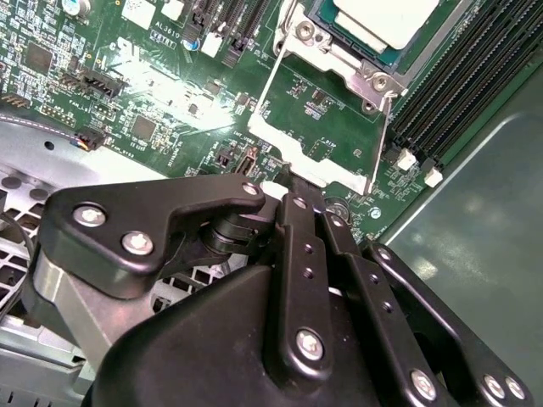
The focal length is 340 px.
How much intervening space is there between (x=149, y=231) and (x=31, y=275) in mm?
30

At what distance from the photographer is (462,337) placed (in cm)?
9.3

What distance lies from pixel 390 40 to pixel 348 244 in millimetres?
105

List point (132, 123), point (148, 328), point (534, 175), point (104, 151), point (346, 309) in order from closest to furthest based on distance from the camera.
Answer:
point (148, 328) → point (346, 309) → point (534, 175) → point (132, 123) → point (104, 151)

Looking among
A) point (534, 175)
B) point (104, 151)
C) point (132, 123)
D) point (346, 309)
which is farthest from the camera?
point (104, 151)

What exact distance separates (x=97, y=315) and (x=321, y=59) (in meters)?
0.145

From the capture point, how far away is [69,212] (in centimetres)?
6.9

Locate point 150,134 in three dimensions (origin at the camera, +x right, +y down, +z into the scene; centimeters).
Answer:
(-6.7, -3.8, 18.7)

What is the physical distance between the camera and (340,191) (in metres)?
0.207

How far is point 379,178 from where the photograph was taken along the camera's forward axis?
20.3 cm

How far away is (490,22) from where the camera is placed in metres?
0.159

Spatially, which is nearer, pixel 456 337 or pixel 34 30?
pixel 456 337

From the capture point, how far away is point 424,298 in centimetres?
10.5

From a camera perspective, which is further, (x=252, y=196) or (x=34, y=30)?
(x=34, y=30)

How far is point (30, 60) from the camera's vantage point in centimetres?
16.6

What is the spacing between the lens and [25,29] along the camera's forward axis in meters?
0.159

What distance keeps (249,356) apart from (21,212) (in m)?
0.203

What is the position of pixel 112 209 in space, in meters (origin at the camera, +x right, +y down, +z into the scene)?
(-0.036, 0.002, 0.076)

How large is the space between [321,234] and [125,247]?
70mm

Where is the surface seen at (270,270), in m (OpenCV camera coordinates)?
(0.000, 0.018, 0.089)

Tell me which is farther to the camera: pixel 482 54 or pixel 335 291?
pixel 482 54

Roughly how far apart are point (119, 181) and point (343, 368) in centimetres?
19.0

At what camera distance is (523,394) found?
83 mm
